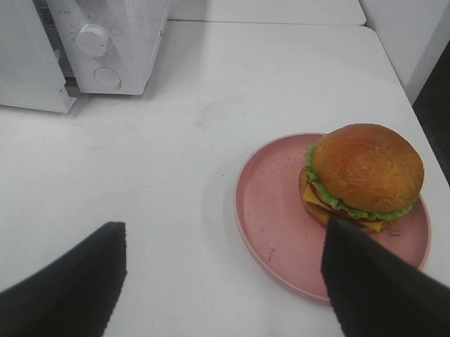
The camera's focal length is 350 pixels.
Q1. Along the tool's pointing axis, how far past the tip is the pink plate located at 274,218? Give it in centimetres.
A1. 23.8

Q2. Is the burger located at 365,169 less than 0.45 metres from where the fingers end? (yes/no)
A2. yes

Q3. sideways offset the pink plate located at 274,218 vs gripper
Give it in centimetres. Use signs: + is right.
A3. +6.0

